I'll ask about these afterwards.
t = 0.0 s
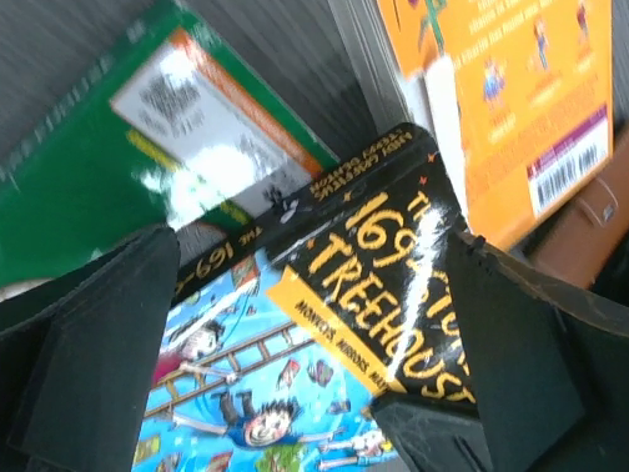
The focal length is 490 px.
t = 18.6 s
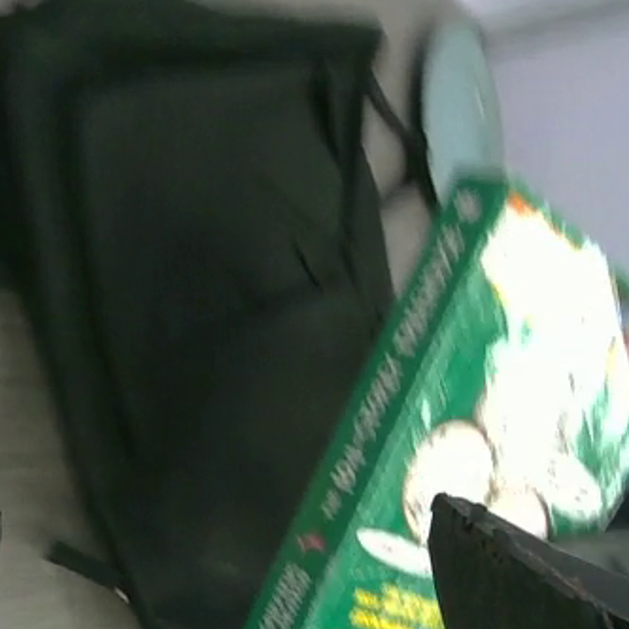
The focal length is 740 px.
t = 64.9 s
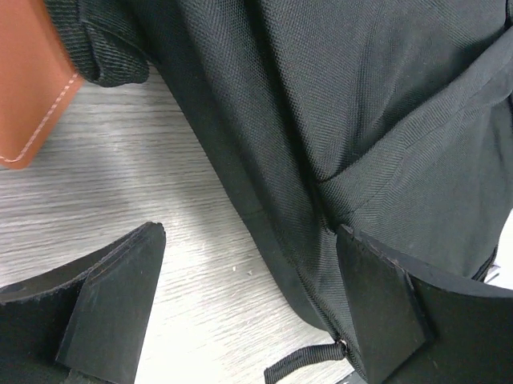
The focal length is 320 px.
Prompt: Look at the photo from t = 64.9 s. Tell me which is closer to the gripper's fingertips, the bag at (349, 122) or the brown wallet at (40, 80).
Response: bag

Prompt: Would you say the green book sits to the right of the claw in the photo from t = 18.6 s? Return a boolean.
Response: true

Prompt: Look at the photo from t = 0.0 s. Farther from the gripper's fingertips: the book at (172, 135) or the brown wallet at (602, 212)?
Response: brown wallet

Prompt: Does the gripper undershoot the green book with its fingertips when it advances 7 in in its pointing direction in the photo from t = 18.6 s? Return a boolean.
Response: false

